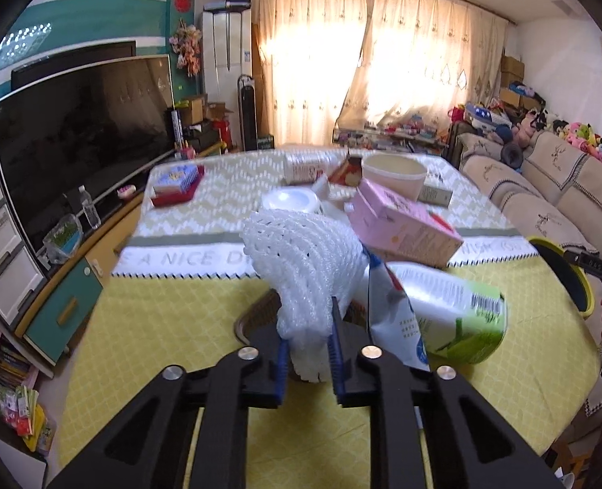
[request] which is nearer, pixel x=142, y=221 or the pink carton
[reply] the pink carton
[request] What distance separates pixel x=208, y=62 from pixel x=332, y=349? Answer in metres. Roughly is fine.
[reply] 2.63m
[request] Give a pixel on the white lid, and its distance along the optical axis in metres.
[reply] x=289, y=200, 0.23m
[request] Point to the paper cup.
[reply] x=394, y=176
